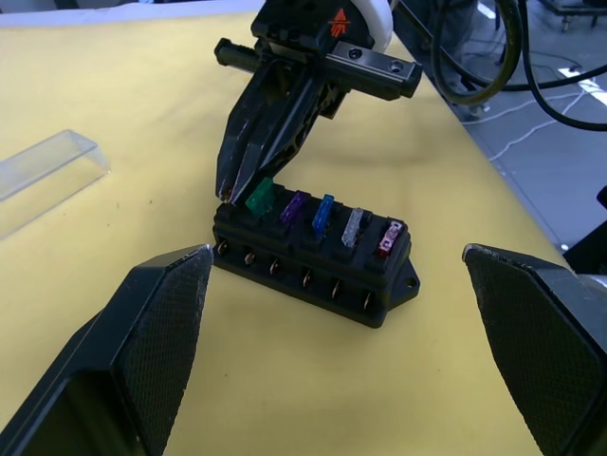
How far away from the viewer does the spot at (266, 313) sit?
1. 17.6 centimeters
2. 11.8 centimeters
1
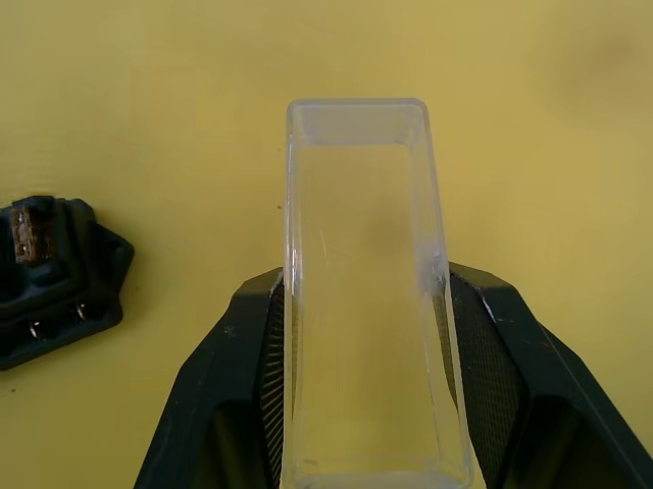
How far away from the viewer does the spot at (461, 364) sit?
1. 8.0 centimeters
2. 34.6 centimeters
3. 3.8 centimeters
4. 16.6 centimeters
1
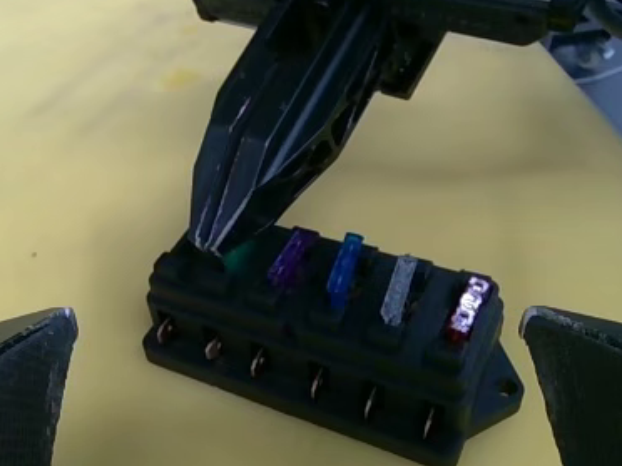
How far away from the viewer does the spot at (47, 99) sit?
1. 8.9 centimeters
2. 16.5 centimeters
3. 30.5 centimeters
3
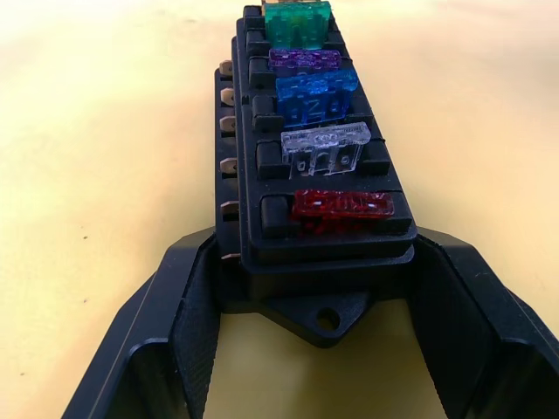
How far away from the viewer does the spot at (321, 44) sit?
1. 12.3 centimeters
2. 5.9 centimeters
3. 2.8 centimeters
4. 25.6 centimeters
1
